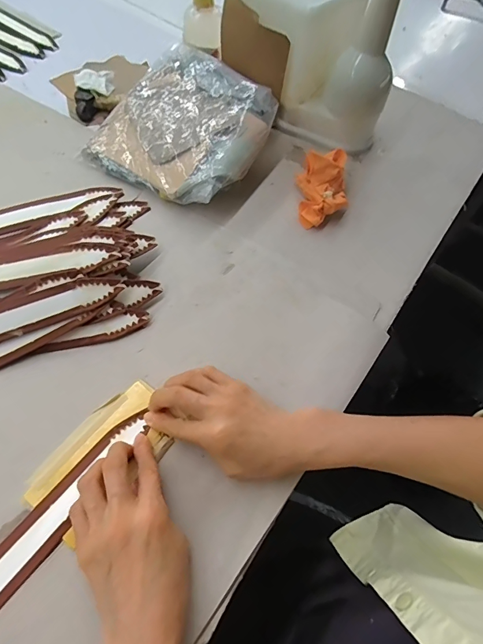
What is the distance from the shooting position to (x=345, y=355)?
416mm

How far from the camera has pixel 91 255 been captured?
413 millimetres

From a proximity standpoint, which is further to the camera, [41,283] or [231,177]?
[231,177]

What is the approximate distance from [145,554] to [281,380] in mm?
195

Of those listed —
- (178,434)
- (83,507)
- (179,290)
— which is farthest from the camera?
(179,290)

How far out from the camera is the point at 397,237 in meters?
0.513

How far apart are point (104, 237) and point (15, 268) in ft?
0.305

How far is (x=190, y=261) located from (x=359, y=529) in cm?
36.9

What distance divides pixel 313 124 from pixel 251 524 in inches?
21.40

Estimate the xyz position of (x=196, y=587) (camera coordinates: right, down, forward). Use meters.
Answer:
(-0.036, 0.208, 0.312)

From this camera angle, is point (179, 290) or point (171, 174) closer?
point (179, 290)

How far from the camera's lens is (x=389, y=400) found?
0.955 metres

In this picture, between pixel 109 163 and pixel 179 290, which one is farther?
pixel 109 163

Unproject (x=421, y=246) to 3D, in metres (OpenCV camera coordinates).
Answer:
(0.234, -0.098, 0.516)

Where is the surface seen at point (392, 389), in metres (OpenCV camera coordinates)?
(0.362, 0.163, 0.950)

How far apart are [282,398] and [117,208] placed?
0.315 meters

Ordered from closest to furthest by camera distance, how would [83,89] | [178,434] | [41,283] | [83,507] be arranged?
[83,507]
[178,434]
[41,283]
[83,89]

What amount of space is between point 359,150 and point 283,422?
457 mm

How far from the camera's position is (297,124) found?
0.605 meters

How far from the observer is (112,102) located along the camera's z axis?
59.7 centimetres

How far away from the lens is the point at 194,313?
44.4 cm

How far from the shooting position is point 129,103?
21.97 inches

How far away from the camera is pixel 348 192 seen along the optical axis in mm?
557
